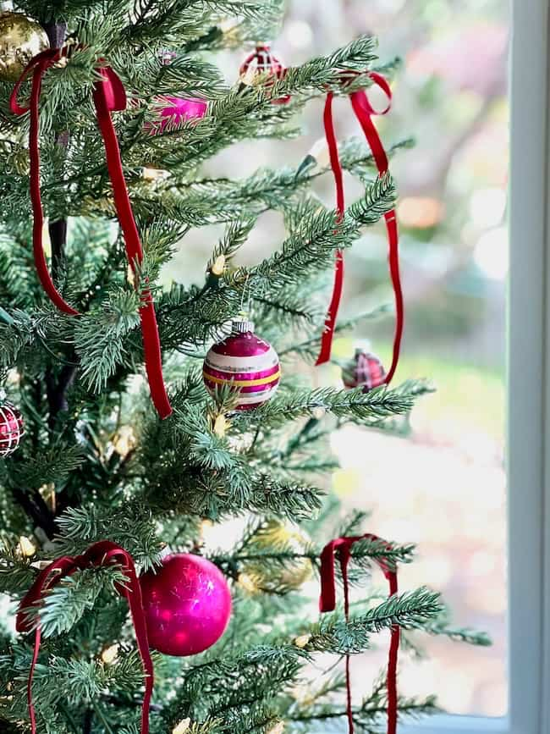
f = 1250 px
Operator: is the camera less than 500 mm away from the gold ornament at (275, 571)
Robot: nope
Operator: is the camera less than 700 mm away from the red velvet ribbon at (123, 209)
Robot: nope
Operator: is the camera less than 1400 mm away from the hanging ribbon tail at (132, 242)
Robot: yep
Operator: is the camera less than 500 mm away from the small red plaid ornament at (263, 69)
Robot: nope
